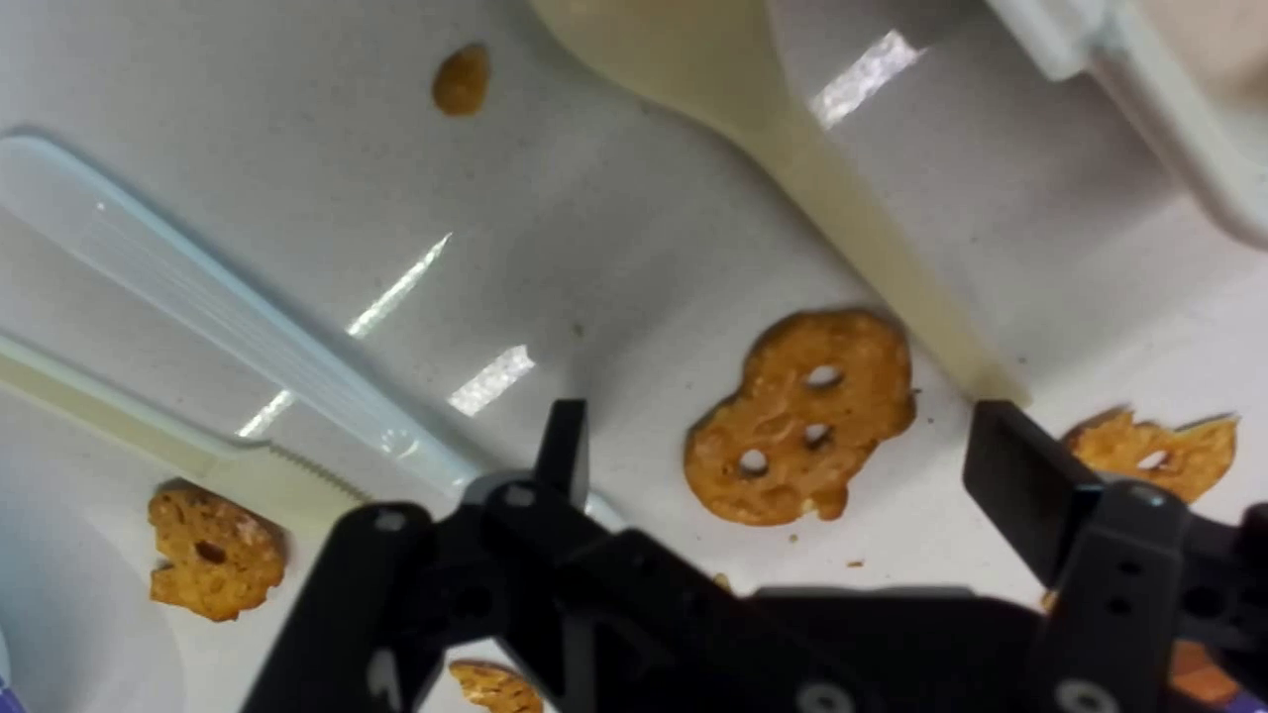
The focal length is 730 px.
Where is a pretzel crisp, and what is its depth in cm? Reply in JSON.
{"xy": [820, 402], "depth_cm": 16.5}
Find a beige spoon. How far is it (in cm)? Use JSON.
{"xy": [685, 50], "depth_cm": 13.1}
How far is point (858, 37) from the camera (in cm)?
13.2
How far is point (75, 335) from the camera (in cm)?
15.4
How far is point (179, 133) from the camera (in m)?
0.14
